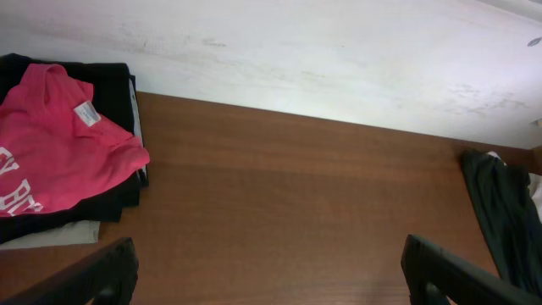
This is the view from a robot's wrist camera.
The additional distance from the camera to point (456, 97), beyond point (96, 118), is 184 mm.
Between point (141, 33) and point (350, 111), the greater distance from the camera belongs to point (350, 111).
The z-distance from the camera to point (240, 84) is 559 mm.
The distance of point (456, 97) from point (141, 33) is about 659 mm.
The distance from the camera to point (29, 155) is 390 mm.
